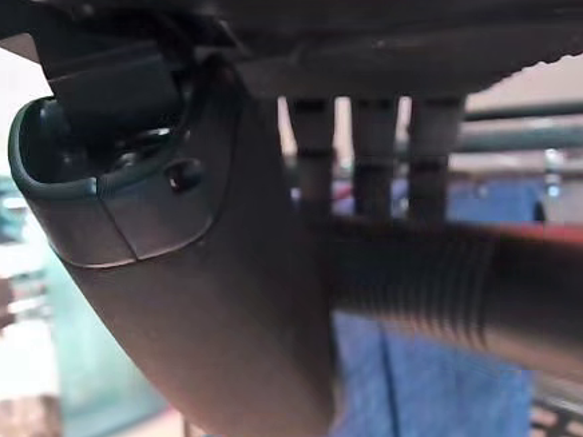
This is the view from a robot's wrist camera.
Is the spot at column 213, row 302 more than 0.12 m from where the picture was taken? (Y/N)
N
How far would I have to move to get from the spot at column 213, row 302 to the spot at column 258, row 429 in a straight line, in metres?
0.044
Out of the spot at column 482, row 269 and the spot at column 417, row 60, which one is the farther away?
spot at column 482, row 269
